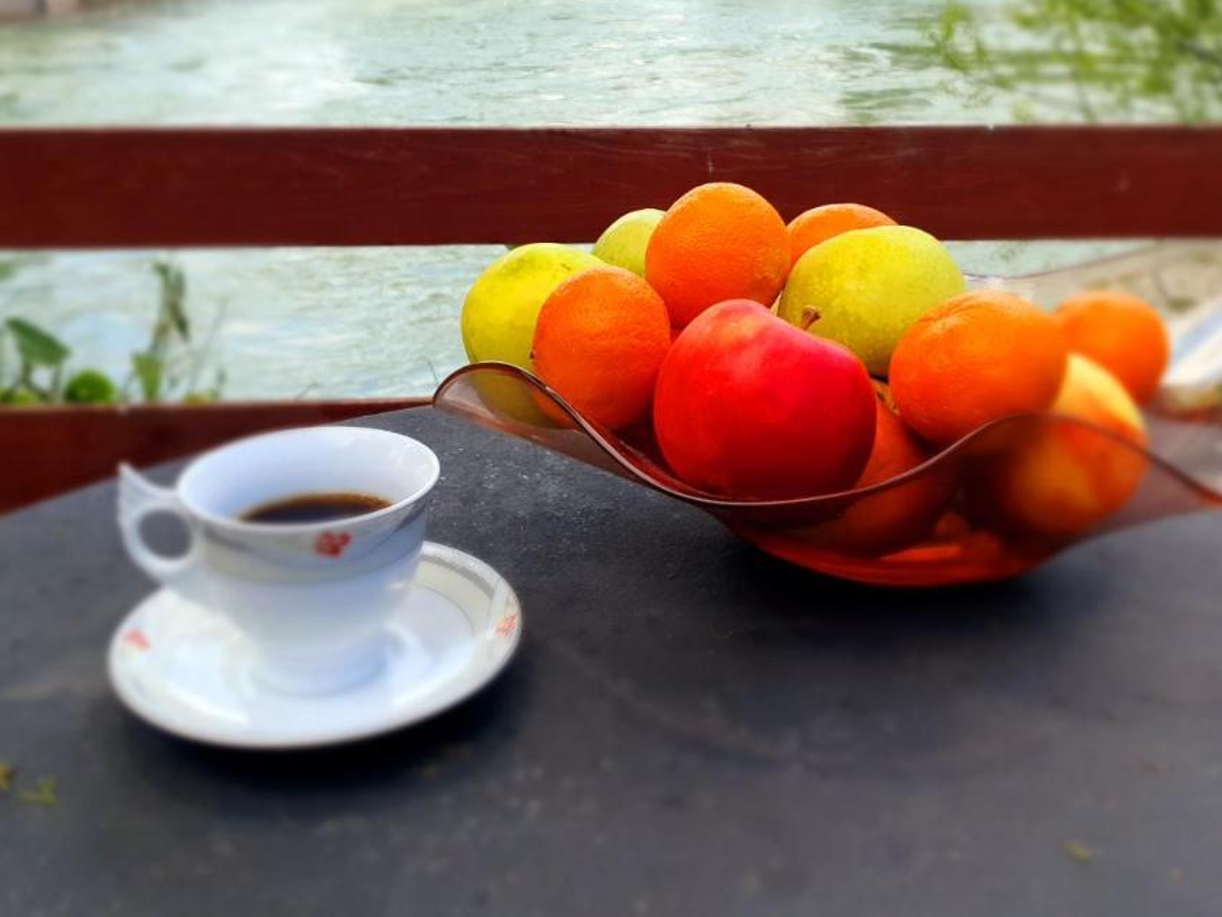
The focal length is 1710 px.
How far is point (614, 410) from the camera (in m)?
0.679
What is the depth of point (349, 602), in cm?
59.5
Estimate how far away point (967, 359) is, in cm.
60.1
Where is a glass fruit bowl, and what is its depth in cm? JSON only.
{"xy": [1002, 456], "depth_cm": 58.9}
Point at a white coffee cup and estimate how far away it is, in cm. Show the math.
Pixel: (293, 564)
Endpoints: (119, 523), (416, 564)
Apparent span = sqrt((416 - 119)^2 + (564 - 523)^2) = 300 px
Physical span: about 10.5 cm
Distance = focal length * physical span / apparent span = 1710 * 10.5 / 300 = 59.9 cm
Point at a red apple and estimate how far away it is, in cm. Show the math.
Pixel: (763, 406)
Endpoints: (660, 372), (872, 444)
Apparent span = sqrt((872 - 660)^2 + (444 - 372)^2) = 224 px
Physical span: about 8.2 cm
Distance = focal length * physical span / apparent span = 1710 * 8.2 / 224 = 62.6 cm
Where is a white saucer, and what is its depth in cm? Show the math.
Pixel: (247, 713)
Endpoints: (116, 693), (521, 634)
Apparent span = sqrt((521 - 116)^2 + (693 - 634)^2) = 409 px
Physical span: about 14.7 cm
Distance = focal length * physical span / apparent span = 1710 * 14.7 / 409 = 61.5 cm
